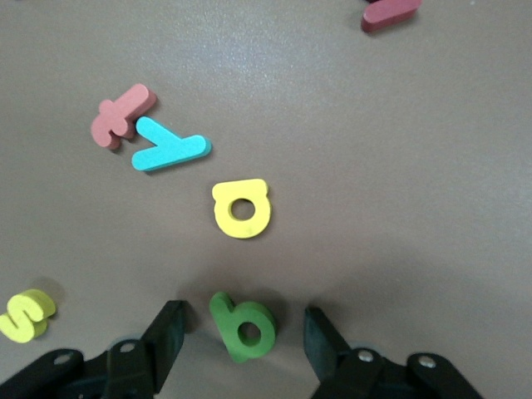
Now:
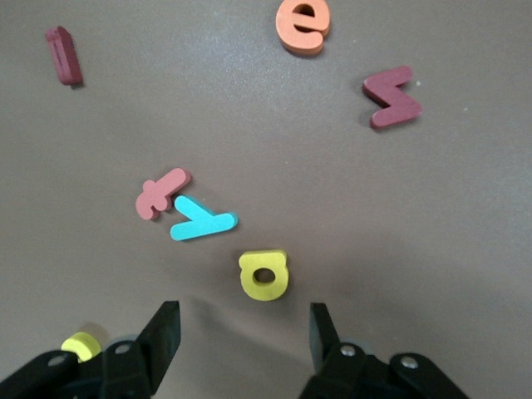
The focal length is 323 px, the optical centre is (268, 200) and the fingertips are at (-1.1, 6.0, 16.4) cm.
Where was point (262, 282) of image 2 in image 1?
[241, 218]
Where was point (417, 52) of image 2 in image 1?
out of view
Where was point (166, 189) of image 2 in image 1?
[126, 110]
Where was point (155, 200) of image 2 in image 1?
[114, 124]
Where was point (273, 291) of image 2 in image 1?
[253, 226]
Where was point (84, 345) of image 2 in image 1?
[34, 302]
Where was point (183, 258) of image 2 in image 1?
[148, 195]
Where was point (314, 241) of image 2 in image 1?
[300, 168]
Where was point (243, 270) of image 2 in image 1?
[218, 202]
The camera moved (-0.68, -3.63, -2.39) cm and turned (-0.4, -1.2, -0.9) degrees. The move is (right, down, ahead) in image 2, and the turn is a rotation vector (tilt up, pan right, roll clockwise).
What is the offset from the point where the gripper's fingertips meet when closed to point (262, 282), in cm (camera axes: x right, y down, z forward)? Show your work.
Same point in image 1: (241, 218)
Lens distortion: small
Without the rotation = (241, 218) rotated by (0.4, 1.2, 0.9) degrees = (248, 215)
Disparity in y = 215 − 282 = -67 px
Pixels from centre = 215 − 200 = 15 px
Depth = (focal length × move down − pixels from centre × move ahead) ÷ disparity = (323 × (-3.63) − 15 × (-2.39)) ÷ (-67) = (-1172.49 − (-35.85)) ÷ (-67) = -1136.64 ÷ (-67) = 17.0 cm
Right of the camera = (x − centre x) × depth ÷ focal length = (262 − 268) × 17.0 ÷ 323 = -0.3 cm
Down from the camera = (y − centre y) × depth ÷ focal length = (282 − 200) × 17.0 ÷ 323 = 4.3 cm
Offset = (right, down, depth) − fingertips = (-0.3, 4.3, 17.0) − (-1.1, 6.0, 16.4) = (0.8, -1.7, 0.6) cm
Is that point where the fingertips would close? maybe
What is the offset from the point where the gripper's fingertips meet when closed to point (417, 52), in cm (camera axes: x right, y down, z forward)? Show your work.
Same point in image 1: out of view, so can't triangulate
Depth by eye ≈ 15.3 cm
Right of the camera ≈ 7.2 cm
Down from the camera ≈ -7.1 cm
Offset = (right, down, depth) − fingertips = (7.2, -7.1, 15.3) − (-1.1, 6.0, 16.4) = (8.3, -13.1, -1.1) cm
Is that point where the fingertips would close? no
